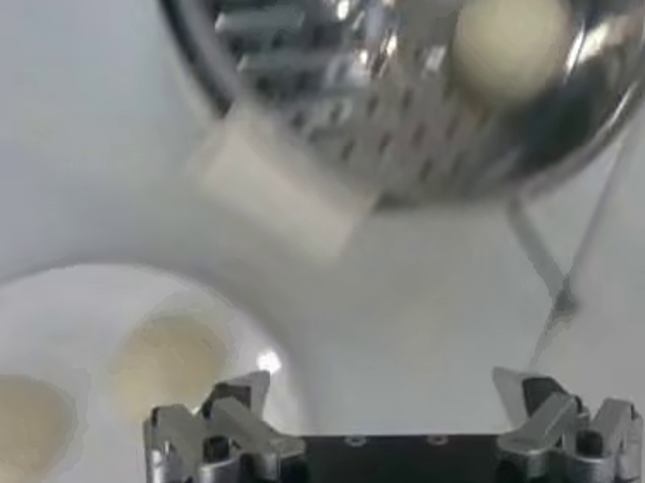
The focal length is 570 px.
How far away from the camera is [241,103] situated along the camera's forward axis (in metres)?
0.279

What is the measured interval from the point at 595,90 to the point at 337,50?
157mm

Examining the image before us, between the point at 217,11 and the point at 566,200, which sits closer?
the point at 217,11

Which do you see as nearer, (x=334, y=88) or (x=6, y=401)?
(x=334, y=88)

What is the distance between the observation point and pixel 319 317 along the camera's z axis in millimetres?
494

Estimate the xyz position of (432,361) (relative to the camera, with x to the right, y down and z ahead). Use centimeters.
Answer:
(10.3, 11.3, 52.7)

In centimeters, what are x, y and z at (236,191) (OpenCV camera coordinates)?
(-4.1, -2.4, 27.9)

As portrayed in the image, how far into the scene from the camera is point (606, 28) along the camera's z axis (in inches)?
13.49

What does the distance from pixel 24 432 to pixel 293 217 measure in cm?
29.2

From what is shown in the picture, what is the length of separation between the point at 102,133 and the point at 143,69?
0.189 feet

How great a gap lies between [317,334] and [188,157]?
0.596ft

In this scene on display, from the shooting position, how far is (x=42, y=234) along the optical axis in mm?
430

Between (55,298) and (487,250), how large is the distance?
37.0cm

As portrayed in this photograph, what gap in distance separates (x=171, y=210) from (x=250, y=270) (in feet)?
0.258

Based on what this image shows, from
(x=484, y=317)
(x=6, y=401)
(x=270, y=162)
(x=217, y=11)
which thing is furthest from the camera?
(x=484, y=317)

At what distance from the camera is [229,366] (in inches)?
18.23

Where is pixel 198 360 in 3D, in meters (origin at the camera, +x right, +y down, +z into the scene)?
(-0.098, 0.094, 0.458)

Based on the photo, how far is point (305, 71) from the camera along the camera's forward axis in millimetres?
330

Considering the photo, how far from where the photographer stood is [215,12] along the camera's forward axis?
31.1cm

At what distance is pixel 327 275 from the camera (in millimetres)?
493

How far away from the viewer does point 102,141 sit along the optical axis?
0.438 m

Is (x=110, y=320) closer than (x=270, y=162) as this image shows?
No

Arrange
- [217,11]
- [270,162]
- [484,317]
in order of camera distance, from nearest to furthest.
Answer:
1. [270,162]
2. [217,11]
3. [484,317]
